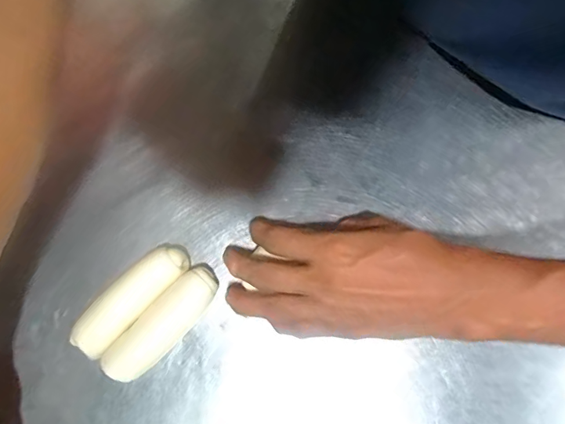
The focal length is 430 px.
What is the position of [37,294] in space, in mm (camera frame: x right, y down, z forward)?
(-203, 69, 359)

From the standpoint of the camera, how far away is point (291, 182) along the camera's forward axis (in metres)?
0.38

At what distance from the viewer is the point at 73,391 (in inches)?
13.38

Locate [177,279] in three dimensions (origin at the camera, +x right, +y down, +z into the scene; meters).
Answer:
(-0.083, 0.053, 0.344)

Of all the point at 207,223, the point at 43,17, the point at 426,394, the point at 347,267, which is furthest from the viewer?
the point at 207,223

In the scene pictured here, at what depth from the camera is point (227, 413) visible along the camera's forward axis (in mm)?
341

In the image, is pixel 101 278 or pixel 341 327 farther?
pixel 101 278

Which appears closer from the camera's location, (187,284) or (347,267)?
(347,267)

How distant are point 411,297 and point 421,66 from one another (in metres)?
0.23

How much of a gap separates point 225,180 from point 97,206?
11.4 centimetres

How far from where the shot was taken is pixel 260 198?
0.38m

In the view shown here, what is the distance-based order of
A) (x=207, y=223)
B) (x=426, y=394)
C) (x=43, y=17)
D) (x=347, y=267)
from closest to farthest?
(x=43, y=17)
(x=347, y=267)
(x=426, y=394)
(x=207, y=223)

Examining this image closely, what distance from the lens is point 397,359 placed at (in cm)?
34.4

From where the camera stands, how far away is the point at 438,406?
1.096 feet

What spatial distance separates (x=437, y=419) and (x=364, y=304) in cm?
12.8

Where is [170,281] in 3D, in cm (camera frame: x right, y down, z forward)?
(-8.9, 5.6, 34.3)

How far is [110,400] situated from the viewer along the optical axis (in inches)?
13.40

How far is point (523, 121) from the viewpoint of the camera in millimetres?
401

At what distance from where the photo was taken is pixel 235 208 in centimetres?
37.7

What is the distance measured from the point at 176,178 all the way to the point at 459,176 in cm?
25.4

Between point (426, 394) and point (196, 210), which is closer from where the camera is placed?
point (426, 394)

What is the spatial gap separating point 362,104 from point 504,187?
146 millimetres
